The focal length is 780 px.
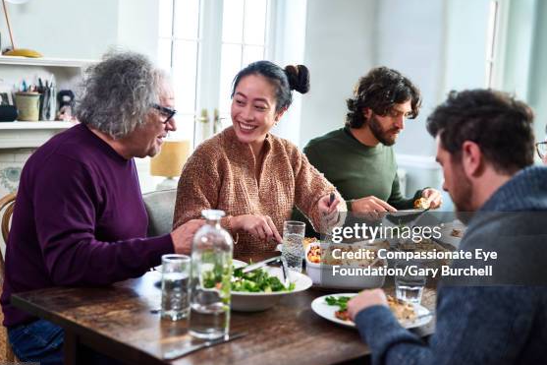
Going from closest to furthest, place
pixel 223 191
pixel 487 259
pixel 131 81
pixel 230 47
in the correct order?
pixel 487 259, pixel 131 81, pixel 223 191, pixel 230 47

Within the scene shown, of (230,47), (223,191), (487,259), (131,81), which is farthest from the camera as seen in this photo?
(230,47)

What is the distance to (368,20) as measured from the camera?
558cm

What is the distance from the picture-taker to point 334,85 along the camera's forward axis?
537 centimetres

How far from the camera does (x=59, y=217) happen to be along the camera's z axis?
1885 mm

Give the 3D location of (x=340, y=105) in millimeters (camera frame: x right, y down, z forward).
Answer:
(468, -537, 5442)

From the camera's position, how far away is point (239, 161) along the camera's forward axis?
8.44 feet

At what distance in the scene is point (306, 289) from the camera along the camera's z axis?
78.1 inches

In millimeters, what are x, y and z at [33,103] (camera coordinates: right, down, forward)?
(-1125, -369, 3634)

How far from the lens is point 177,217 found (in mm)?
2370

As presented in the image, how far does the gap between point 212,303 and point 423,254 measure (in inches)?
36.7

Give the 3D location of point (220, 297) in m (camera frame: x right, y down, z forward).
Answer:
(-0.10, 0.23, 1.52)

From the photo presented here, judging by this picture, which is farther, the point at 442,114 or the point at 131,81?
the point at 131,81

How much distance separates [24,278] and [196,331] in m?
0.69

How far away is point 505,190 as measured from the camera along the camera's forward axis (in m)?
1.31

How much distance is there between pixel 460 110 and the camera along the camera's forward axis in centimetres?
138

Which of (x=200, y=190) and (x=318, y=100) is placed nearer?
(x=200, y=190)

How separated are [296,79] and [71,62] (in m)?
1.45

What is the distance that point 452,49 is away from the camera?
5437mm

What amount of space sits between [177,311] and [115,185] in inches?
22.3

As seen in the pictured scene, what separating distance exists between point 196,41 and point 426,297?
325 cm

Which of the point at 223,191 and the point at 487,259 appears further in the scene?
the point at 223,191

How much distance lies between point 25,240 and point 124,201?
0.93 ft
